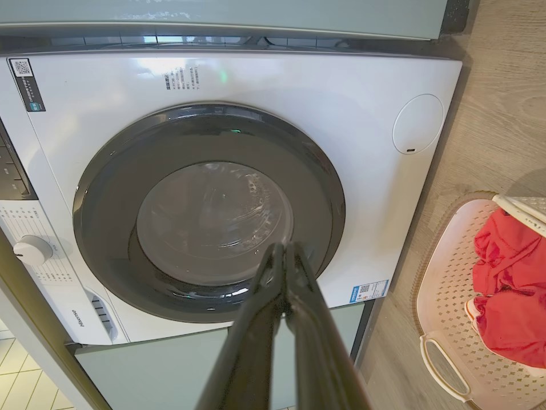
Question: What's the depth of the basket near column 446, row 274 in this frame in meters? Leave out the unit.
Answer: 0.478

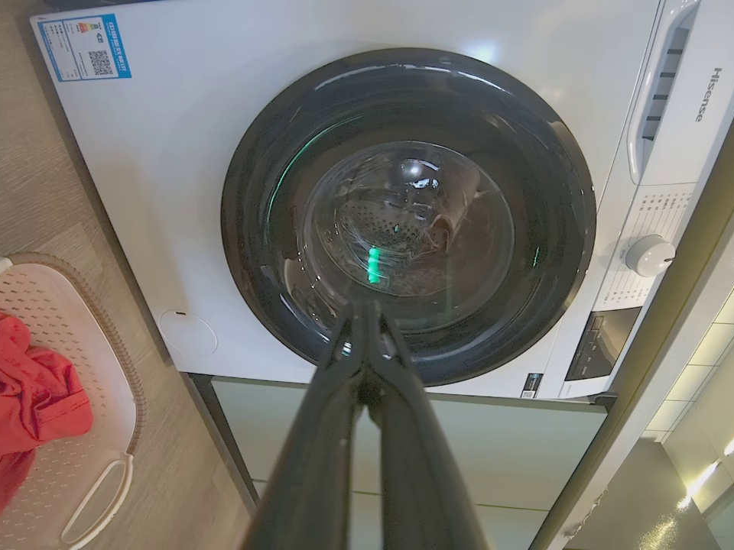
Question: What's the depth of pixel column 706, row 481 in this frame in meters? Leave out the unit.
Answer: 1.158

